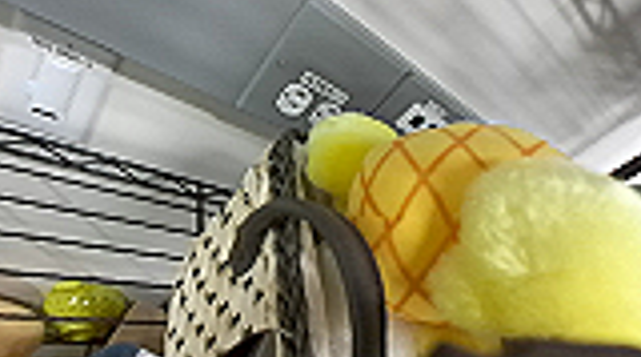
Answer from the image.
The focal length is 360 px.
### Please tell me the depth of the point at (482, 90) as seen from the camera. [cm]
46.4 cm.

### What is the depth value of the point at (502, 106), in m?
0.492 m.

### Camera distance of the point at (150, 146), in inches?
16.5 in.

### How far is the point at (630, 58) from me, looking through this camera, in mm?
479 mm.

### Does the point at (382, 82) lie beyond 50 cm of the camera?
No.

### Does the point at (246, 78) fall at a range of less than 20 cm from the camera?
No.

